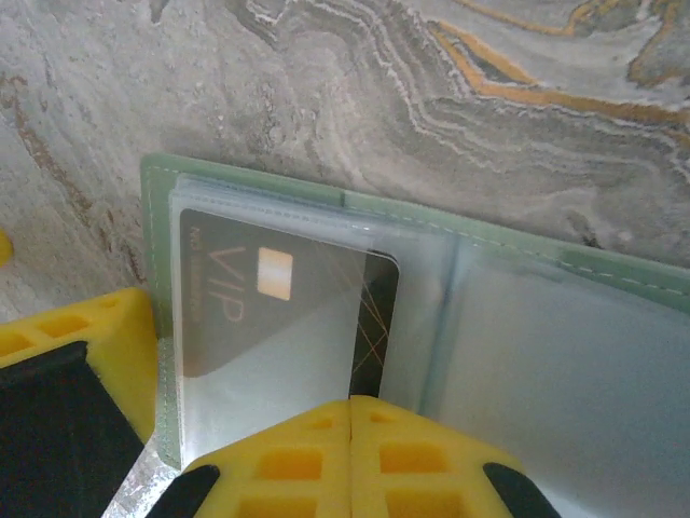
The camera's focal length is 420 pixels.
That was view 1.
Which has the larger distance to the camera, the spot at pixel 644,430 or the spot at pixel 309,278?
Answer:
spot at pixel 309,278
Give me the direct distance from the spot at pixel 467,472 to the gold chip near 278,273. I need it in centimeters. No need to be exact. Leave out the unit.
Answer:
6
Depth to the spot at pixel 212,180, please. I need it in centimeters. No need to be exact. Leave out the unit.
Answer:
11
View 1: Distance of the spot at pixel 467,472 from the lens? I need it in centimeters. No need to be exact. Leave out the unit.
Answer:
6
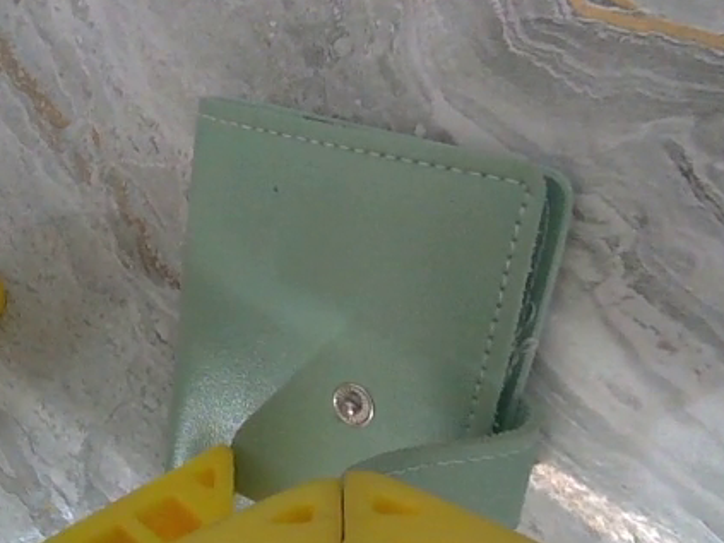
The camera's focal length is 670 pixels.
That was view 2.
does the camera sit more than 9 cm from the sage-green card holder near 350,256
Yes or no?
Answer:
yes
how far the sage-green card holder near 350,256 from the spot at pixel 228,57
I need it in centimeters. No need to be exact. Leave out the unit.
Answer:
6
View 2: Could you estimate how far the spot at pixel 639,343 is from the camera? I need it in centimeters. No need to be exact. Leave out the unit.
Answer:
12
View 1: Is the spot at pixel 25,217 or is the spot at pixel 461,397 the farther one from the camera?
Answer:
spot at pixel 25,217
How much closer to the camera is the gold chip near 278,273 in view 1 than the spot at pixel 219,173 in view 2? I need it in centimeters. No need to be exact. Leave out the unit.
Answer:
3
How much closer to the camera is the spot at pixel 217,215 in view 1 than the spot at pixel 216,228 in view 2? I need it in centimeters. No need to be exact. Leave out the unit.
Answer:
3
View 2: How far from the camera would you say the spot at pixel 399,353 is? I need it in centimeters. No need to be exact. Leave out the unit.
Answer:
12
